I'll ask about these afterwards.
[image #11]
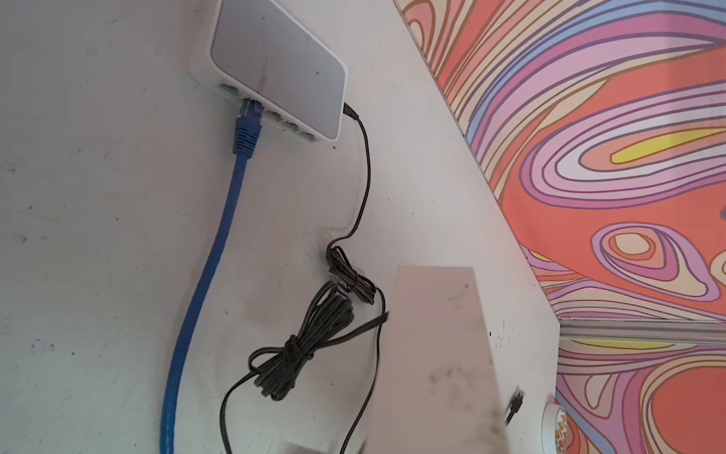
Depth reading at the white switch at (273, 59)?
The camera is 26.9 cm from the white switch at (273, 59).
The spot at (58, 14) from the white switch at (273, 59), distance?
I'd say 10.3 cm.
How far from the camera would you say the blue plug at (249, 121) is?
The depth is 26.0 cm.
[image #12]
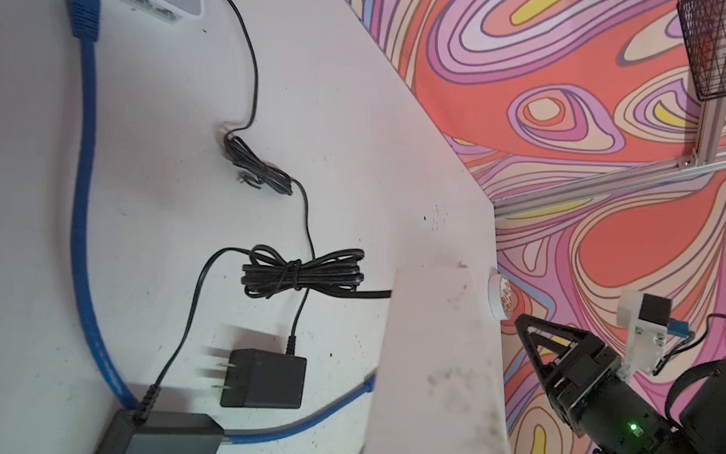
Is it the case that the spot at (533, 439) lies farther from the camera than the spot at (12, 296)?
Yes.
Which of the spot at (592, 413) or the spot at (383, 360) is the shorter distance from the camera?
The spot at (383, 360), by the look of it.
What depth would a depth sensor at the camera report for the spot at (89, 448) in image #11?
Approximately 20.0 cm.
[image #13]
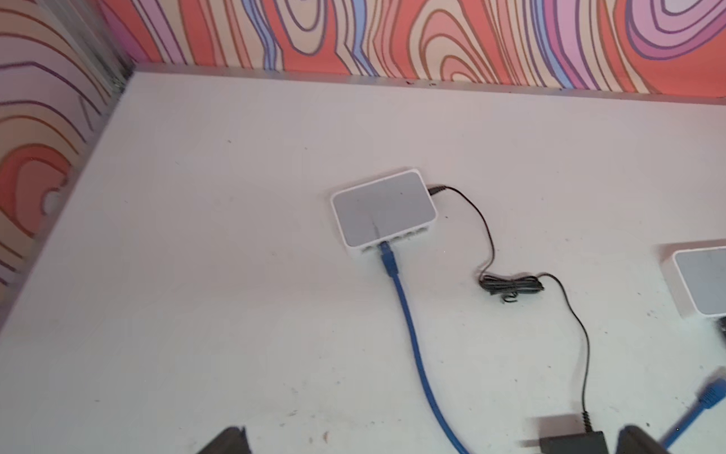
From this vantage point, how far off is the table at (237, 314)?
I'd say 39.3 cm.
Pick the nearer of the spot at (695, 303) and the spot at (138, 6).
It looks like the spot at (695, 303) is nearer.
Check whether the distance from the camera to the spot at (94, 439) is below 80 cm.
Yes.
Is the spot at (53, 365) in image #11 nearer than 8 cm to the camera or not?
No.
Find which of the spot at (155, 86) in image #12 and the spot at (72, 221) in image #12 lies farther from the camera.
The more distant is the spot at (155, 86) in image #12.
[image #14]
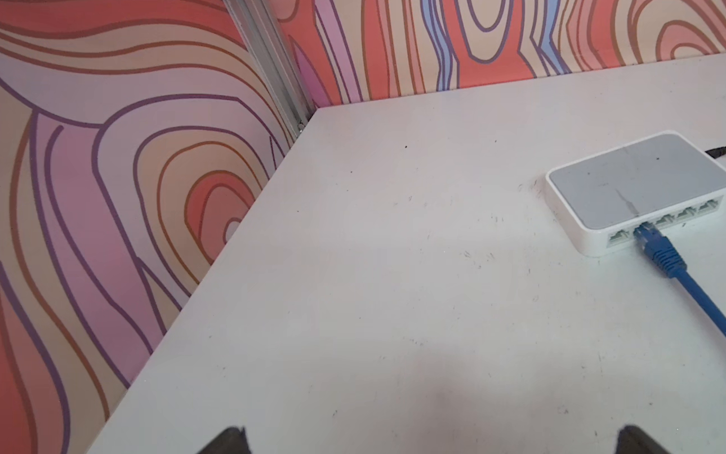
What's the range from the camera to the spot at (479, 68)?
Close to 45.4 cm.
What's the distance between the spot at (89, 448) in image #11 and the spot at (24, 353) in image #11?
Roughly 5.0 cm.
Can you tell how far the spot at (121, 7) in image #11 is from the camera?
Around 23.0 cm.
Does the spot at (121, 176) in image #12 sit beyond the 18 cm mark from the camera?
Yes.
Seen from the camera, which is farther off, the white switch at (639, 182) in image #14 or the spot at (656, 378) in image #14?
The white switch at (639, 182) in image #14 is deeper.
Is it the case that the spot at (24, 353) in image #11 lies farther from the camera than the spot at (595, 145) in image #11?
No.
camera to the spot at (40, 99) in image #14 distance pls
About 32.1 cm from the camera.
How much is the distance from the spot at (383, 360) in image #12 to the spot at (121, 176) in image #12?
The distance is about 23.4 cm.
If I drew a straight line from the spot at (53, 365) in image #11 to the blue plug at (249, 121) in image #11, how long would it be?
It's about 15.1 cm.
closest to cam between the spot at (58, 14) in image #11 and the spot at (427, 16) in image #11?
That would be the spot at (58, 14) in image #11.
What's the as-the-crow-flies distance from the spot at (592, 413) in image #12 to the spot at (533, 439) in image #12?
50.0 cm
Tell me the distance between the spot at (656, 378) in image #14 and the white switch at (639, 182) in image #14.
Straight line: 12.2 cm.
